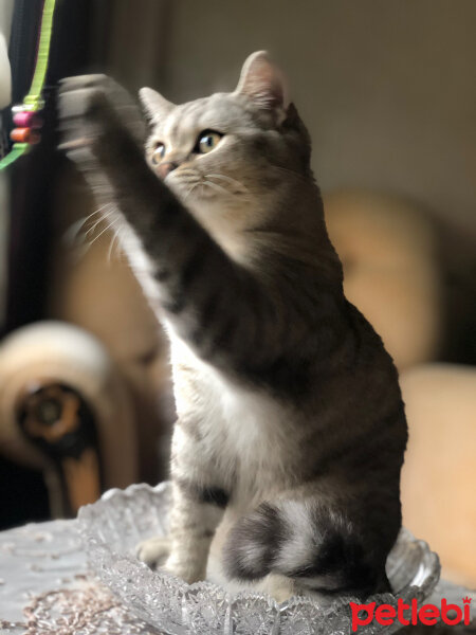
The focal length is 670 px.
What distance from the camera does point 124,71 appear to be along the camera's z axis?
24.1 inches

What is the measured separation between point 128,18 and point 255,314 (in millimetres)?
393

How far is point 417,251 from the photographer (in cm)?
59

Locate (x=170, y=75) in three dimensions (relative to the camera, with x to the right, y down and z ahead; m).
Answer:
(-0.06, -0.21, 0.58)

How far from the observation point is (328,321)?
455mm

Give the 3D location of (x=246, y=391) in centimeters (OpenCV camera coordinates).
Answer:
(1, 5, 43)

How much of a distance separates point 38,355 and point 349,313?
0.51 m

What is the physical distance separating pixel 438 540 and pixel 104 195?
1.72 feet

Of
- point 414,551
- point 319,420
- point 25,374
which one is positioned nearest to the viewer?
point 319,420

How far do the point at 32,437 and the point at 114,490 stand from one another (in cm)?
23

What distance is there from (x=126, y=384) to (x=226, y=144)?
45 cm

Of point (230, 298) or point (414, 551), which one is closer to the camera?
point (230, 298)

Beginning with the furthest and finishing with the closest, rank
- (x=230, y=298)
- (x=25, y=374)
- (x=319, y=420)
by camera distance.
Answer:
(x=25, y=374) > (x=319, y=420) > (x=230, y=298)

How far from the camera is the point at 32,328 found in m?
0.94

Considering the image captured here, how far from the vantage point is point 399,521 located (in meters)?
0.51

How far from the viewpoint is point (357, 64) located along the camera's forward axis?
1.92 ft

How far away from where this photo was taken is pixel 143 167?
0.36 m

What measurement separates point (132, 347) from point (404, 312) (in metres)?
0.38

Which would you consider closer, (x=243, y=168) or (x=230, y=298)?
(x=230, y=298)

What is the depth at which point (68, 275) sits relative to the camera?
91 centimetres

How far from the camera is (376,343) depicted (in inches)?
19.8

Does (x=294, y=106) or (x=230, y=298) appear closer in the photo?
(x=230, y=298)

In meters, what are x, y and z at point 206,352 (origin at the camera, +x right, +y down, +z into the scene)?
(-0.02, 0.02, 0.39)
